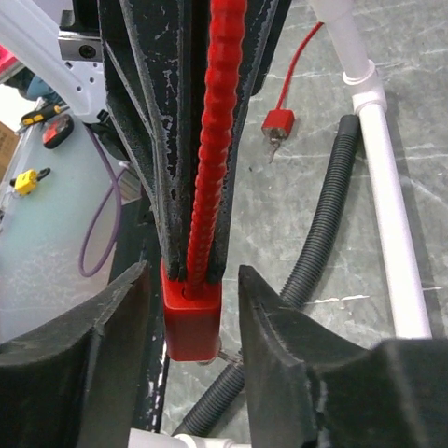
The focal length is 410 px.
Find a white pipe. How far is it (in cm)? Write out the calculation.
Location: (408, 305)
Opposite edges: (378, 224), (407, 219)
Size in pixels = sqrt((407 - 378)**2 + (224 - 219)**2) = 29 px
Physical size ~ 2.4 cm
Depth = focal length * physical size / size in pixels = 410 * 2.4 / 29 = 33.9 cm
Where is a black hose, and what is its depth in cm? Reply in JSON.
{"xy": [207, 411], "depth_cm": 37.2}
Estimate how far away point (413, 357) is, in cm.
3.3
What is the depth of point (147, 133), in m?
0.137
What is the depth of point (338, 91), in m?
0.499
